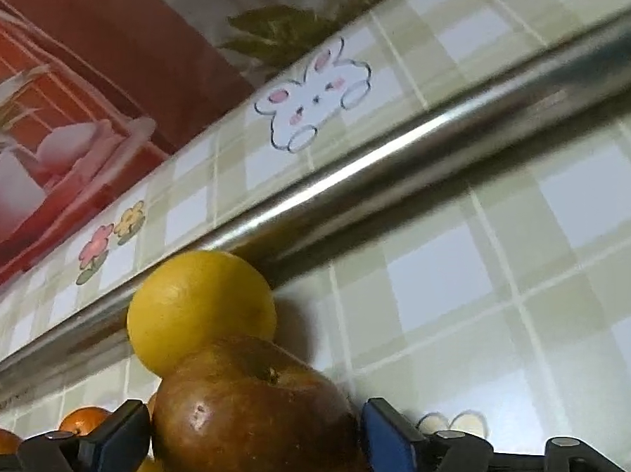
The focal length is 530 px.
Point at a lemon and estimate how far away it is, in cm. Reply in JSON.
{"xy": [199, 298], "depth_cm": 18.3}
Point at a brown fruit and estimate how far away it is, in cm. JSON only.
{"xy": [253, 434], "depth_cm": 12.2}
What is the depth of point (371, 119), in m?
0.243
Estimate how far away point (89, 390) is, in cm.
29.4
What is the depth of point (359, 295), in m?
0.198
